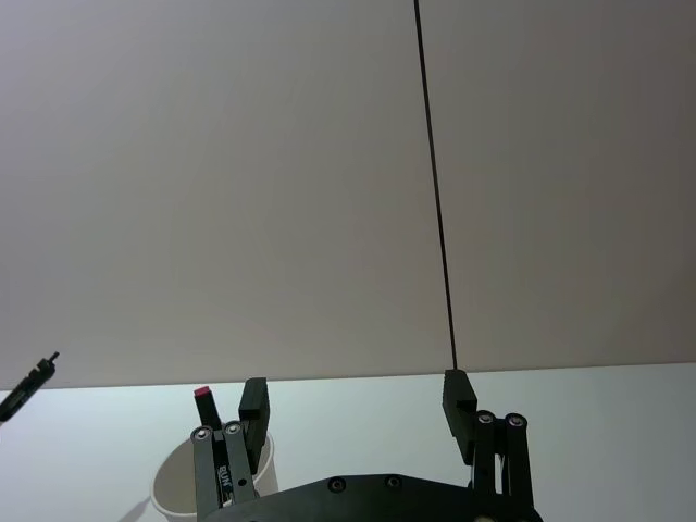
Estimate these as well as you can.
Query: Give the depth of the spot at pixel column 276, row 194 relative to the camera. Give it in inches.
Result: About 19.6 in.
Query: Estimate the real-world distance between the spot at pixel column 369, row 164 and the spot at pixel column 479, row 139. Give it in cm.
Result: Roughly 11.7 cm.
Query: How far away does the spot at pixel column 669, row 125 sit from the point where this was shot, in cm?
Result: Looks like 40.3 cm.
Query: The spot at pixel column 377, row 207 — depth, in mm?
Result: It's about 484 mm away.
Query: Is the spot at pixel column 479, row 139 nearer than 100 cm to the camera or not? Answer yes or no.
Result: Yes.
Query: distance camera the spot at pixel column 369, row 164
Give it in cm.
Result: 46.8 cm.
